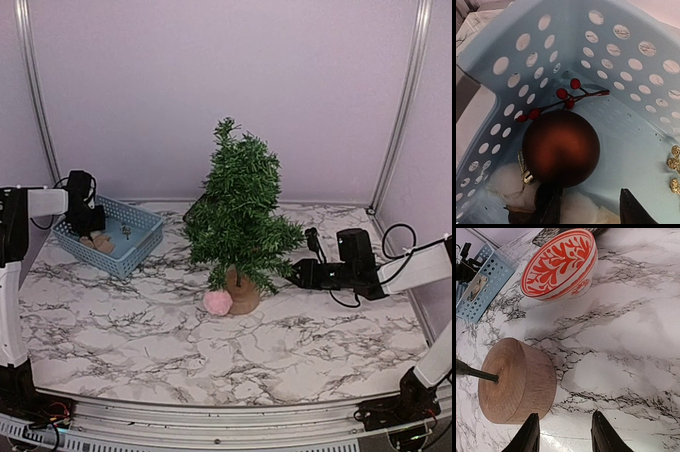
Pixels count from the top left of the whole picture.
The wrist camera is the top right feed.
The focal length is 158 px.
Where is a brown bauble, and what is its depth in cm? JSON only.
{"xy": [561, 148], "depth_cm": 8.8}
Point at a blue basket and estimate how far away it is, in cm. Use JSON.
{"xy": [660, 93], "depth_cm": 9.1}
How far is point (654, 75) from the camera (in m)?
0.08
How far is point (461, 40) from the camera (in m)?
0.14
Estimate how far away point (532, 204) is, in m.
0.11
